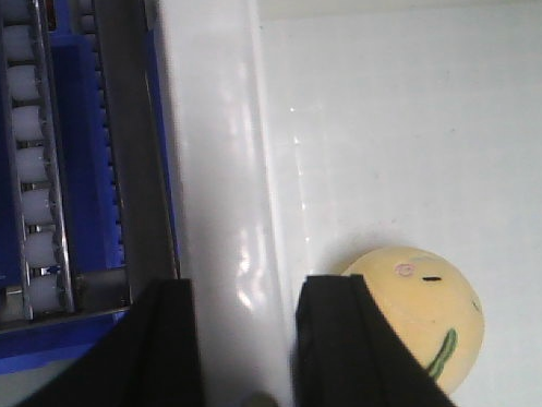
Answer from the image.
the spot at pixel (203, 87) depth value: 9.4 cm.
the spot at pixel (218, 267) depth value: 8.9 cm.
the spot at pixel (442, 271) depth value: 26.8 cm.
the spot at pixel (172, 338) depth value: 9.0 cm.
